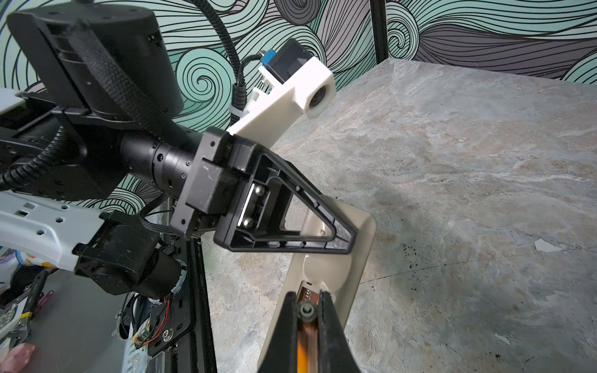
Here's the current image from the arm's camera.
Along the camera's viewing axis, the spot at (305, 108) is 15.7 cm out.
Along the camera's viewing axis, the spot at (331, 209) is 13.4 cm out.
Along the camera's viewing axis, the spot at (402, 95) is 51.9 cm out.
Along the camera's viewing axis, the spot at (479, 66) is 49.5 cm out.
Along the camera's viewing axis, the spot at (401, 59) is 64.2 cm out.
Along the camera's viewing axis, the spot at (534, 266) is 22.6 cm out.
